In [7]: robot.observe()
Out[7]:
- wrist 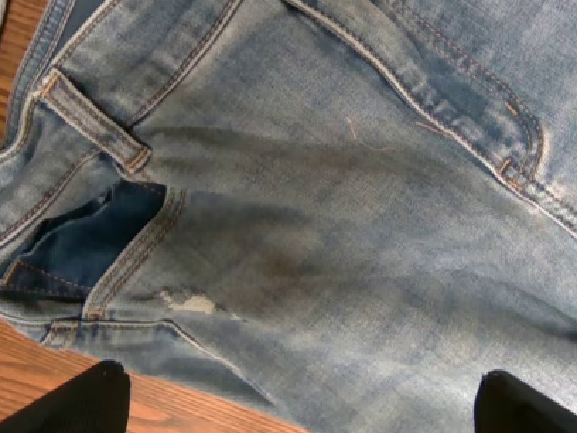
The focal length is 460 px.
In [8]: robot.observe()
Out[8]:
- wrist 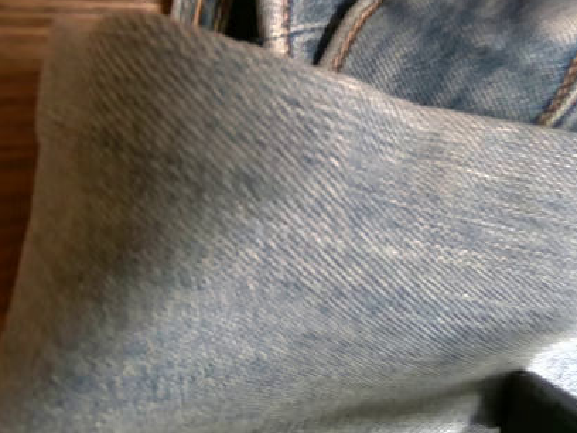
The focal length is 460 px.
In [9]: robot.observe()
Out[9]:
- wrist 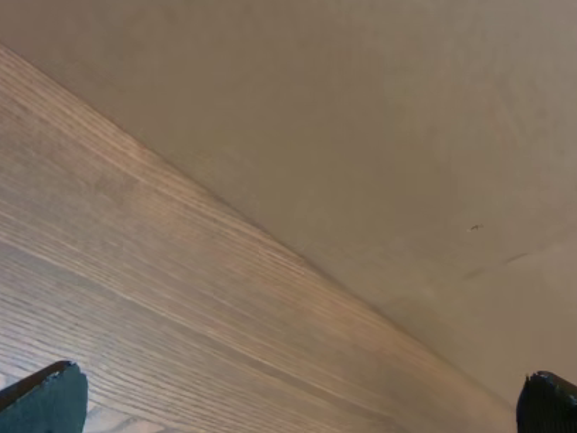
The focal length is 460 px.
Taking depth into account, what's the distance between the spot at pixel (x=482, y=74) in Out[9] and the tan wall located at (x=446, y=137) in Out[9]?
~7.4 cm
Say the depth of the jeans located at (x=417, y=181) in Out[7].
I'd estimate 20.2 cm.
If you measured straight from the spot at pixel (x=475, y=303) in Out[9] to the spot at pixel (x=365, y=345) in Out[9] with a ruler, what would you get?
Best guess: 18.7 cm.
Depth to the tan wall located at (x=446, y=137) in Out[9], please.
About 45.8 cm.
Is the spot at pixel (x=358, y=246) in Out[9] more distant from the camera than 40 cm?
Yes
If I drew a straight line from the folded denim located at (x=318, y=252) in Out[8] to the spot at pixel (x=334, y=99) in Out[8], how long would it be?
Estimated: 2.5 cm.
